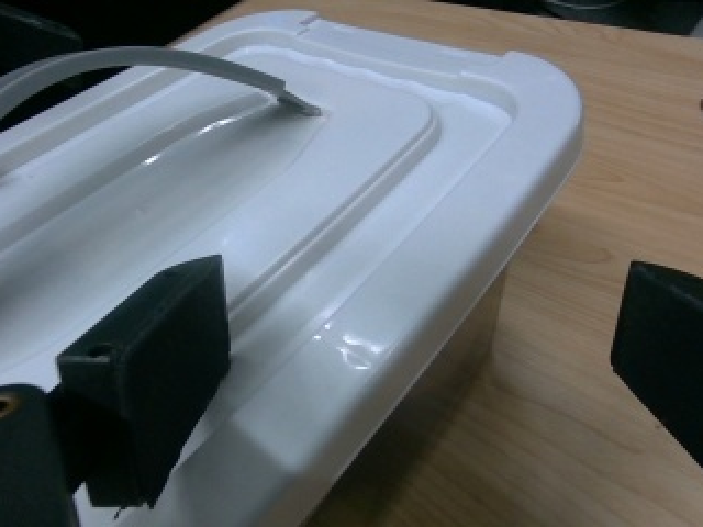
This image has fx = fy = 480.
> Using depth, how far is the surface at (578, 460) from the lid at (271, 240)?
163 millimeters
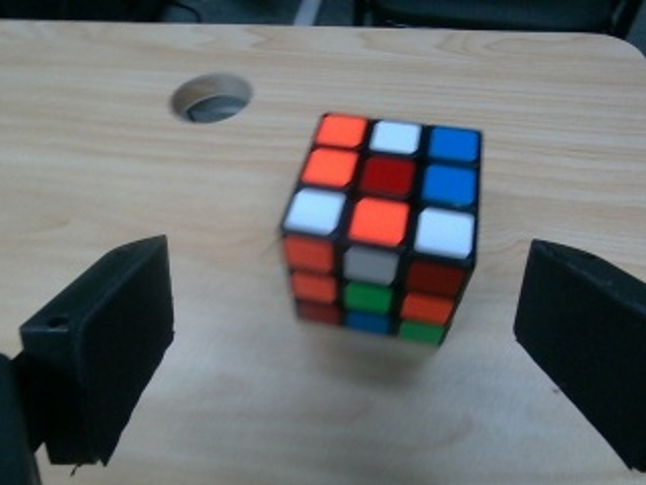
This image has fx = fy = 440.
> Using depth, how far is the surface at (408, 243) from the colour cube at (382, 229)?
9 millimeters
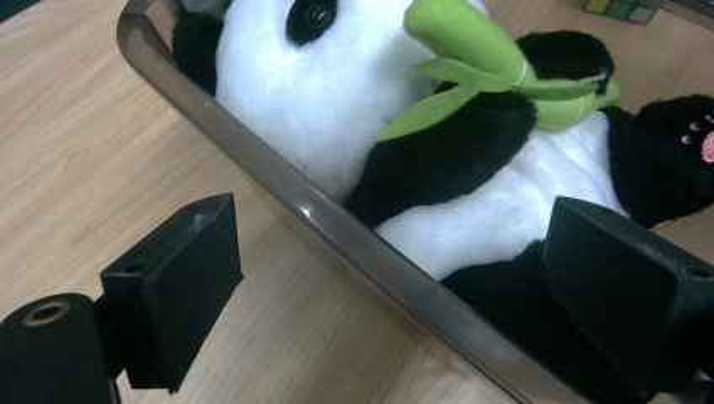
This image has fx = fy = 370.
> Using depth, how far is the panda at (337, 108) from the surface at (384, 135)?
21 millimeters
